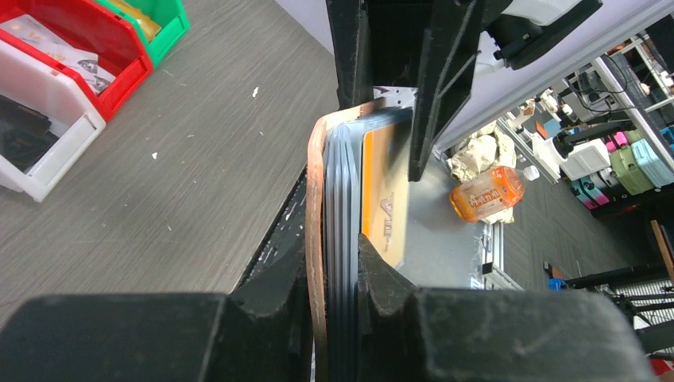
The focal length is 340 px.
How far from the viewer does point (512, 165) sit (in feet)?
3.228

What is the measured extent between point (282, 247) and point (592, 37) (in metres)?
0.724

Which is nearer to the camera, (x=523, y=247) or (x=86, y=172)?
(x=86, y=172)

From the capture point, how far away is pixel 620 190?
152.66 inches

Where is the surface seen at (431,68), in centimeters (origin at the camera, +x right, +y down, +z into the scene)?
(4.1, -5.4, 15.0)

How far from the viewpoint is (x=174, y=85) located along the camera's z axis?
53.6 centimetres

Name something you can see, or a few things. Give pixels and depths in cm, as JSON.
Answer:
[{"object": "pink cover", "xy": [315, 239], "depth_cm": 9.7}, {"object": "orange card", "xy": [382, 198], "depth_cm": 16.3}]

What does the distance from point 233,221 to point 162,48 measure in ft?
0.913

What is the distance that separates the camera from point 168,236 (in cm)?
43.9

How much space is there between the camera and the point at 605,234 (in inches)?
167.48

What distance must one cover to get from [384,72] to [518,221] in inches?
123.19

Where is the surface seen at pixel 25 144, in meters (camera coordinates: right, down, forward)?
(-0.349, -0.055, 0.380)

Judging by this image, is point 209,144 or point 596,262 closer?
point 209,144

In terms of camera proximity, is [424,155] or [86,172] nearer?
[424,155]

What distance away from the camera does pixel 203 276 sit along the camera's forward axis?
0.446 m

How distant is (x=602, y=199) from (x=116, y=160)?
4.888 meters

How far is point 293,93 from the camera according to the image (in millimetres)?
696

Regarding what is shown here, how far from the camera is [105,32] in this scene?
448 millimetres
